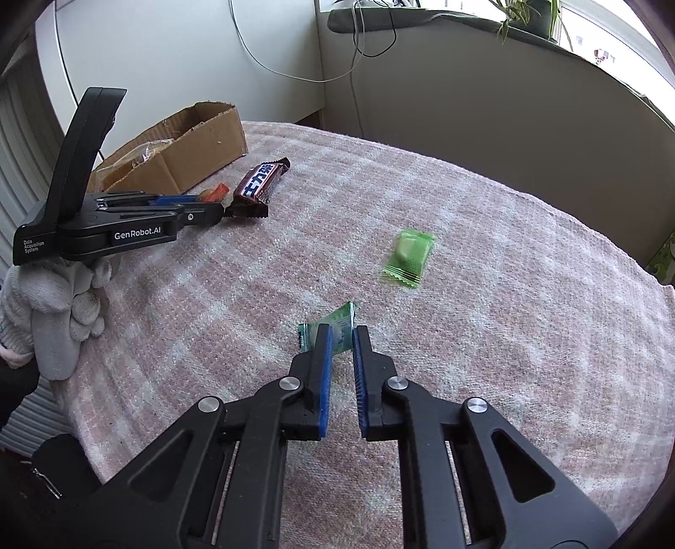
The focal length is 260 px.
[request] From the camera's point of view, is the mint candy packet at <338, 327> more than 20 cm away? (Y/N)
[reply] N.
[request] From the camera's point of view, is point <463, 256> more than 7 cm away? (Y/N)
[reply] Y.
[request] From the camera's point of view, is point <365, 178> more than 15 cm away? (Y/N)
[reply] Y.
[request] From the camera's point of view, is point <326, 319> more than 9 cm away? (Y/N)
[reply] Y.
